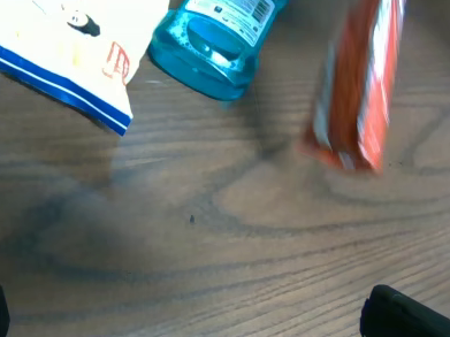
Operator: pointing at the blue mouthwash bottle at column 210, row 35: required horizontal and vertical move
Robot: Right: 1.8 centimeters / up: 4.5 centimeters
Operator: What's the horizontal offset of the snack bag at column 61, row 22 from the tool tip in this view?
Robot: Left: 6.7 centimeters
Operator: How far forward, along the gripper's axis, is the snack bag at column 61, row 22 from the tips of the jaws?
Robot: Around 14.9 centimeters
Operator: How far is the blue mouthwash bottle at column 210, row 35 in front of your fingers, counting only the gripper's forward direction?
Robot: Around 20.5 centimeters
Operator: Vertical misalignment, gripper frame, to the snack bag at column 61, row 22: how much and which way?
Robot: Up: 5.7 centimeters
